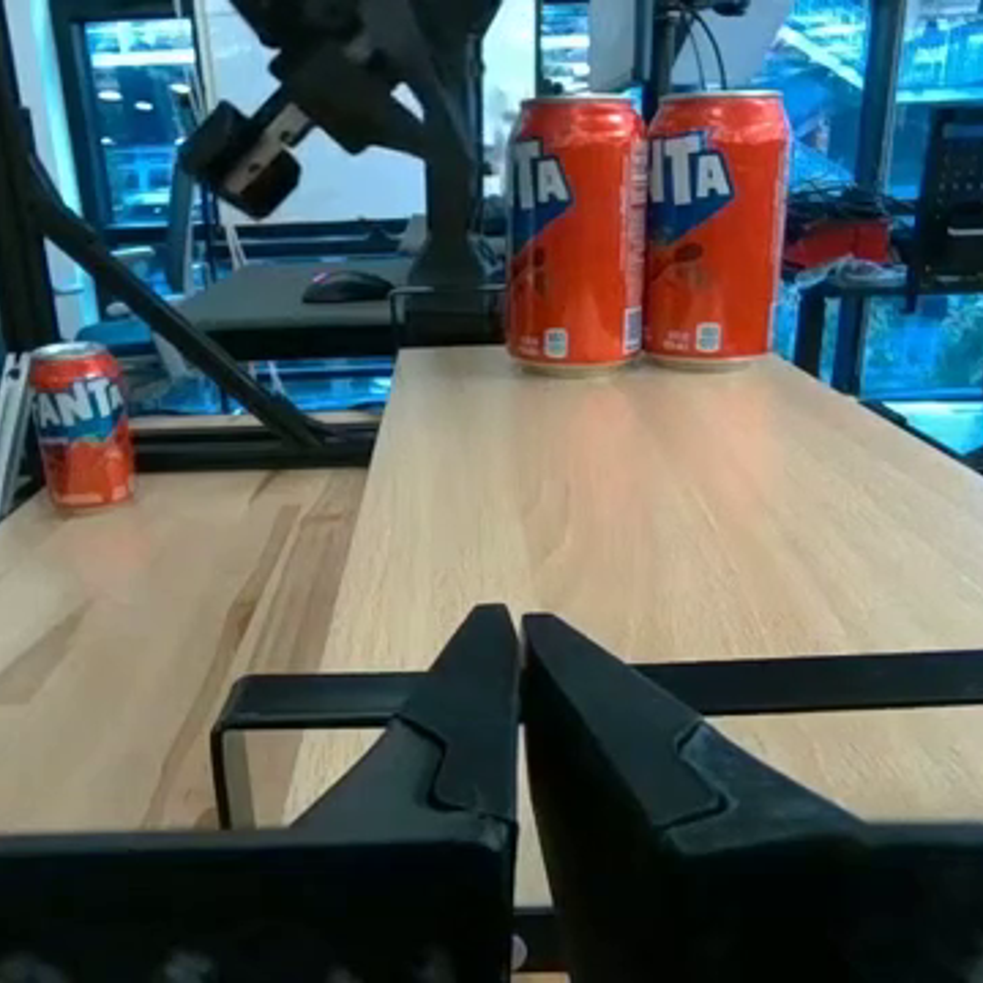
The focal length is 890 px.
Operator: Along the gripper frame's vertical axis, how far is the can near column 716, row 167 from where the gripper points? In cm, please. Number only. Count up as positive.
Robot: 5.4
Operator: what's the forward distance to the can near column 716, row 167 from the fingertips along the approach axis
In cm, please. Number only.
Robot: 31.8
